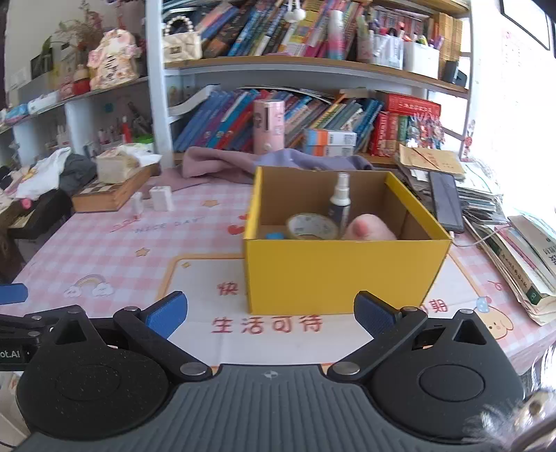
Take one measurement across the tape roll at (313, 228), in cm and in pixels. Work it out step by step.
Real span ≈ 8.4 cm
Edges: (286, 225), (337, 226)
Apparent span = √((337 - 286)² + (226 - 225)²) = 51 px
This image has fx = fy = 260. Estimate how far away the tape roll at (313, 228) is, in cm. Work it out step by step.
Depth = focal length × real span / apparent span = 260 × 8.4 / 51 = 42.8 cm
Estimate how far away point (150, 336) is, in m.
0.067
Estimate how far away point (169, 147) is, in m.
0.688
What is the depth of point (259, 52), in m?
0.614
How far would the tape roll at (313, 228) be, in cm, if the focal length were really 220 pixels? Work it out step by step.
Depth = focal length × real span / apparent span = 220 × 8.4 / 51 = 36.2 cm
